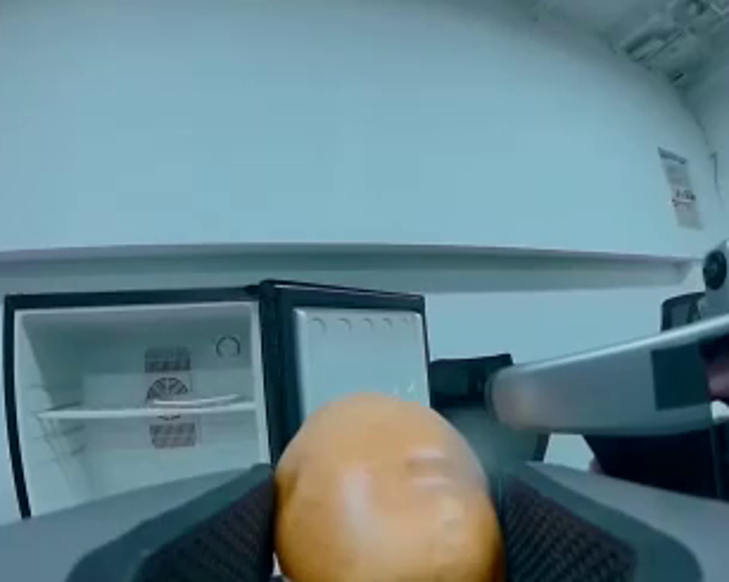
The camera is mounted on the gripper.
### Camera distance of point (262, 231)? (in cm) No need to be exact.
It's 121 centimetres away.

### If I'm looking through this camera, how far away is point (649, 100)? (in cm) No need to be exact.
Roughly 216 centimetres.

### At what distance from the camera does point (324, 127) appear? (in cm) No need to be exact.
Its depth is about 133 centimetres.

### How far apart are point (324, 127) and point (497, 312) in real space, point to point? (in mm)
The distance is about 1058 millimetres.

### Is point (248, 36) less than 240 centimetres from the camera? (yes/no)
yes

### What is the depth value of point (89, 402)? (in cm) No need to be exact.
That's 59 centimetres.

